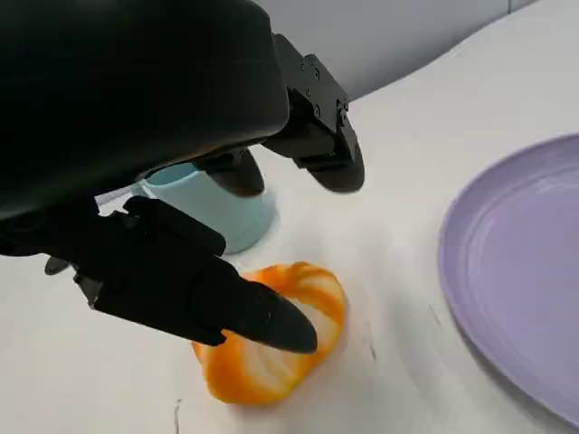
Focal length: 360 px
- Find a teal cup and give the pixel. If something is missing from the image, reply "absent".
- (226,203)
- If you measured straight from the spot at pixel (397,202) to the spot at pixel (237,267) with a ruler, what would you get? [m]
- approximately 0.155 metres
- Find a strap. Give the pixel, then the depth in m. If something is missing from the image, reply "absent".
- absent
